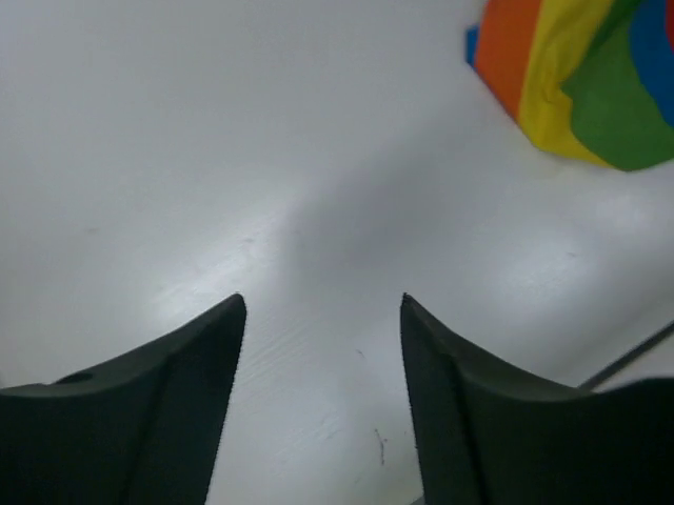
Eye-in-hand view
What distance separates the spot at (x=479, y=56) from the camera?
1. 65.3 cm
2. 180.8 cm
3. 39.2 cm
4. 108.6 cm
3. 39.2 cm
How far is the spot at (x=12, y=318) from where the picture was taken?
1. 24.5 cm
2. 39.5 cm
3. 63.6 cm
2. 39.5 cm
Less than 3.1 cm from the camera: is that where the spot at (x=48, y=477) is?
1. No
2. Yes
1. No
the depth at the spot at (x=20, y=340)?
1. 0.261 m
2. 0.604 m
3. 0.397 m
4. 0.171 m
3. 0.397 m
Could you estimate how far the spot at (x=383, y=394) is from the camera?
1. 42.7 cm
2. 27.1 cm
1. 42.7 cm
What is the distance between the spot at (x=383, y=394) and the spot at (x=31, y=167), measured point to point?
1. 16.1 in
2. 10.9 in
1. 16.1 in
